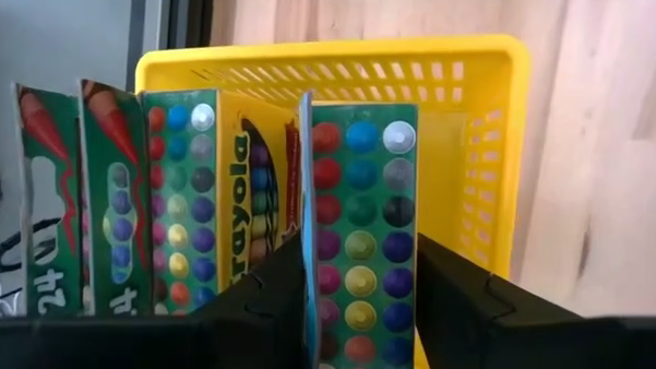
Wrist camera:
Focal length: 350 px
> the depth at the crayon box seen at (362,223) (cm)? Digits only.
8.0
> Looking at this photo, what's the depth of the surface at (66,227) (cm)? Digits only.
9.1
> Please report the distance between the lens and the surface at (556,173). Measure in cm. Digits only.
14.9
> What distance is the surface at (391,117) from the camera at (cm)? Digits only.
8.0
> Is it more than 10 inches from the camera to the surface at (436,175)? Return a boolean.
False
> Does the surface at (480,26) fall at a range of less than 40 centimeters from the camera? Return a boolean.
True
